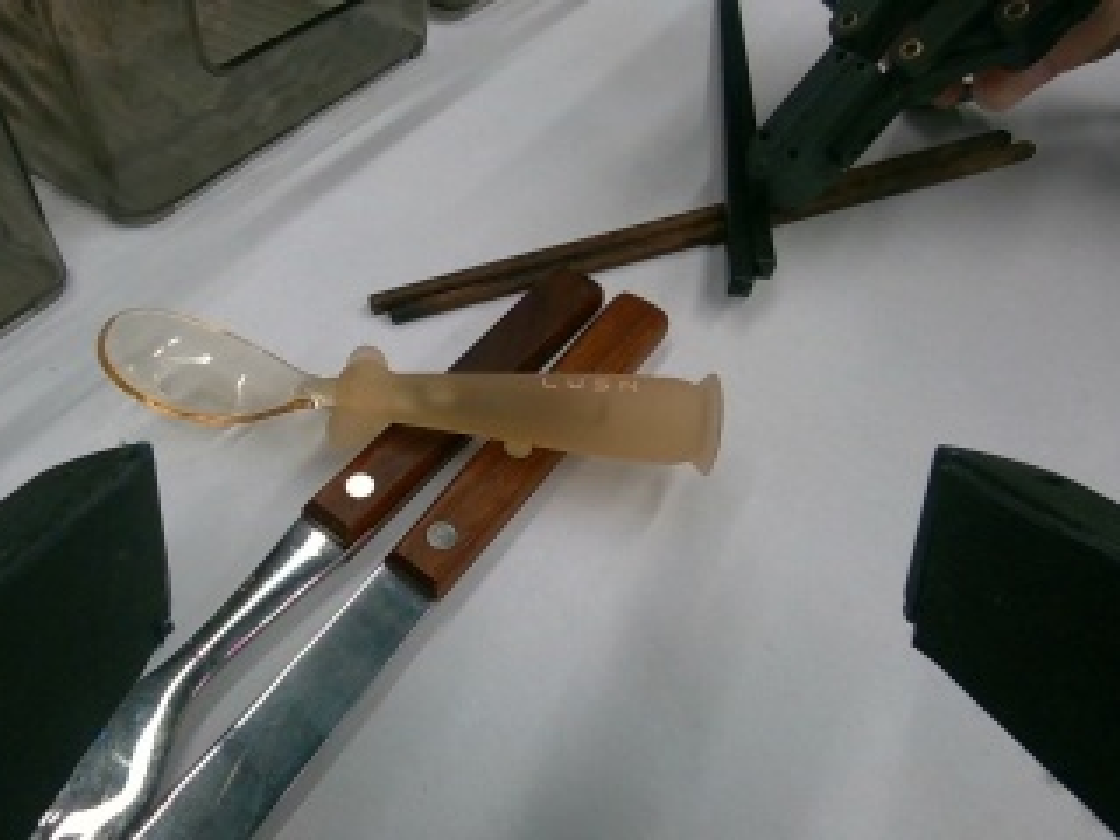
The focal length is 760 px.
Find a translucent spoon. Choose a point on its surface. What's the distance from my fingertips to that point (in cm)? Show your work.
Where the fingertips would meet: pixel (538, 463), depth ≈ 11.2 cm
Translucent spoon: pixel (187, 369), depth ≈ 16.4 cm
Forward = object depth - fingertip depth = 16.4 - 11.2 = 5.2 cm
Right of the fingertips ≈ -7.1 cm
Down from the fingertips ≈ -1.7 cm
Distance = √(forward² + right² + down²) = √(5.2² + (-7.1)² + (-1.7)²) = 9.0 cm
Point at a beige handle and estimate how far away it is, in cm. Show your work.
Location: (635, 418)
Edge pixels: (336, 391), (720, 424)
Apparent size = √((720 - 336)² + (424 - 391)²) = 385 px
True size ≈ 7.8 cm
Distance from the camera = focal length × true size / apparent size = 760 × 7.8 / 385 = 15.4 cm
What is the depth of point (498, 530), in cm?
15.4
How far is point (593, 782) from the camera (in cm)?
12.9
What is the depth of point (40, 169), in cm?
22.0
